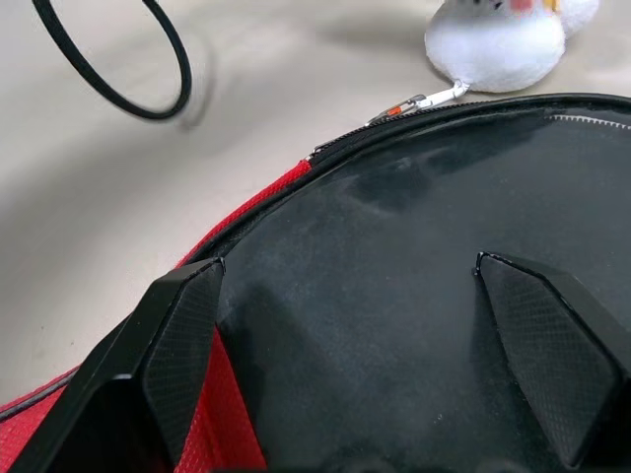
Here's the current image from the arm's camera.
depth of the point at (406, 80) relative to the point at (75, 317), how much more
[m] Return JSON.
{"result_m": 0.046}
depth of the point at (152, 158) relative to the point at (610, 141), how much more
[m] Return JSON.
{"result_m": 0.051}
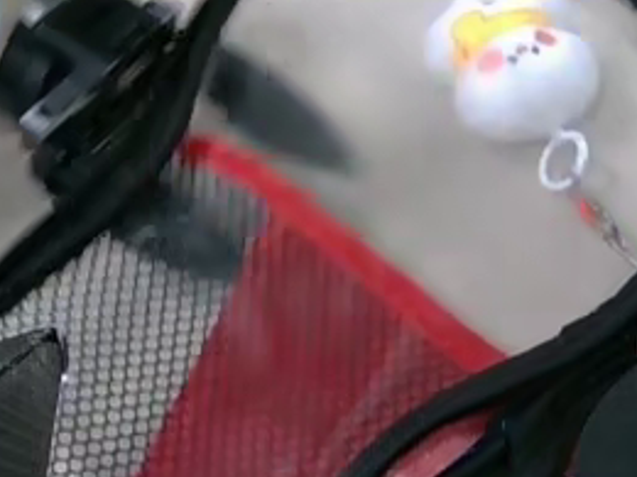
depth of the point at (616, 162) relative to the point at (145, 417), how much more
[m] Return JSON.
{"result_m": 0.065}
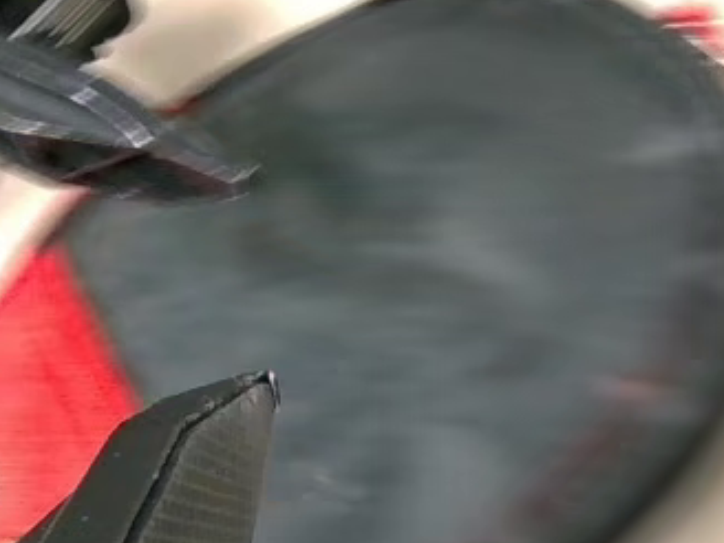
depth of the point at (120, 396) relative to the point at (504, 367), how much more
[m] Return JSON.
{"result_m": 0.032}
